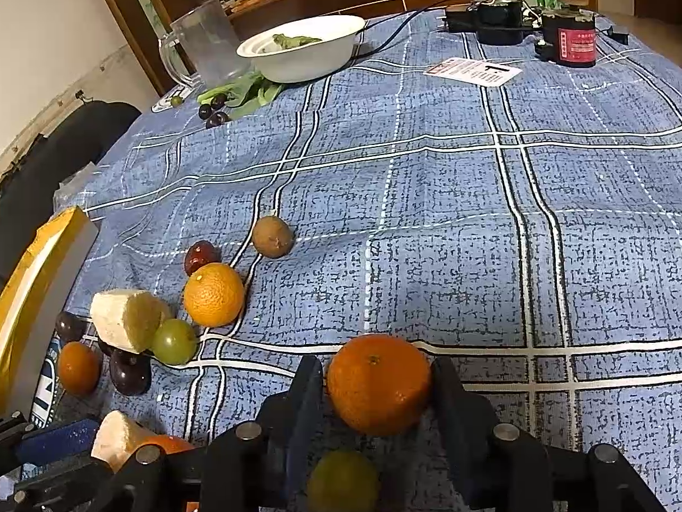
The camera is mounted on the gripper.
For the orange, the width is 0.034 metres.
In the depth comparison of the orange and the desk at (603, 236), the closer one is the orange.
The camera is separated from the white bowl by 0.288 metres.
